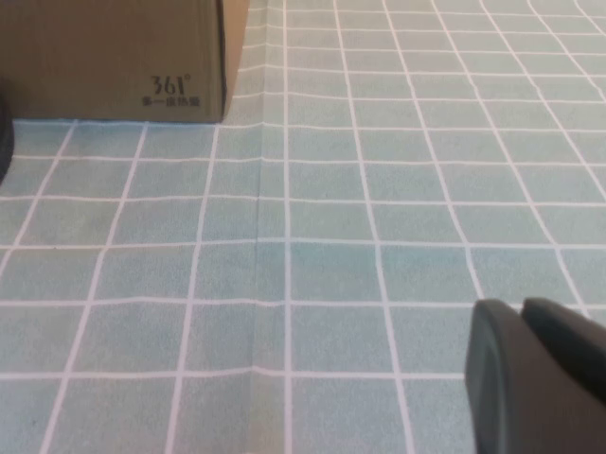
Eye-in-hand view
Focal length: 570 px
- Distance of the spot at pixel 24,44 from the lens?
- 36.7 centimetres.
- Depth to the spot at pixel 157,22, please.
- 35.8 centimetres.
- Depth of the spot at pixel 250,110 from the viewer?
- 43.7 centimetres.
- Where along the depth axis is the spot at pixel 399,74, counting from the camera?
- 48.8 centimetres.
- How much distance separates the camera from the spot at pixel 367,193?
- 36.5 centimetres.
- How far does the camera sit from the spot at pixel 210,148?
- 39.9 centimetres.
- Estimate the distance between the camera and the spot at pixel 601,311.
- 29.8 centimetres.
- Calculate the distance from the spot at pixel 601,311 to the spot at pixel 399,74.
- 26.9 centimetres.
